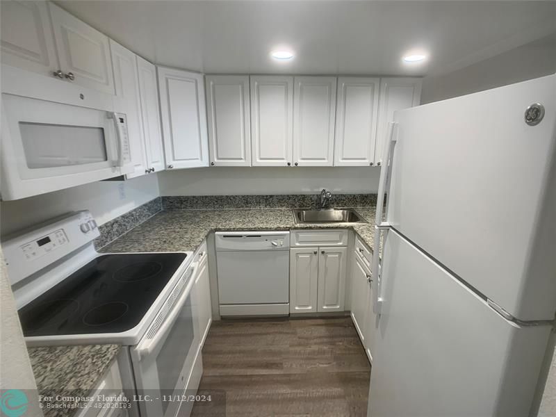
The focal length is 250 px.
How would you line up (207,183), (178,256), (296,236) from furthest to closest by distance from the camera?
(207,183), (296,236), (178,256)

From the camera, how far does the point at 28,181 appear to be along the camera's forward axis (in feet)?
2.55

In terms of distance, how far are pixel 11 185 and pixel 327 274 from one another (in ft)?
6.89

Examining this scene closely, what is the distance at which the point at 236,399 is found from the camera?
167 cm

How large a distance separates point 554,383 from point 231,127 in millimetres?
2313

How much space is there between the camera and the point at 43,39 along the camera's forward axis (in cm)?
98

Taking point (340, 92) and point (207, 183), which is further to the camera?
point (207, 183)

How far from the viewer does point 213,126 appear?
2277 mm

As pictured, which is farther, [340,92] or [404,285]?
[340,92]

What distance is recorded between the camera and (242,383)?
5.82ft

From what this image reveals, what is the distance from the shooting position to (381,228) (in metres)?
1.16

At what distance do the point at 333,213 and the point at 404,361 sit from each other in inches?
69.5

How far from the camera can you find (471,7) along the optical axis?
1109 millimetres

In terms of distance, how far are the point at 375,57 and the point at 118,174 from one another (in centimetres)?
180

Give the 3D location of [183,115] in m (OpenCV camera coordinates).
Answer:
(-0.80, -0.78, 2.11)

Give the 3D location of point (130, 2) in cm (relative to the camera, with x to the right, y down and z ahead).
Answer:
(-64, -89, 108)

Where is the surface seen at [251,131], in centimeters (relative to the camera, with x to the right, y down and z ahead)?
(-25, -71, 230)

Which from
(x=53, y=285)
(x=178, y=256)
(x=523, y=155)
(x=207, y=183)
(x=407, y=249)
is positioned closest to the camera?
(x=523, y=155)

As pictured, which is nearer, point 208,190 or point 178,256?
point 178,256

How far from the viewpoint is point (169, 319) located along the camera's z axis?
1.11 m

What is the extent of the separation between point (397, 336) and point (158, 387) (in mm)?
1043

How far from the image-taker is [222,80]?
2197mm

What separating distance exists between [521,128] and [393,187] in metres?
0.58
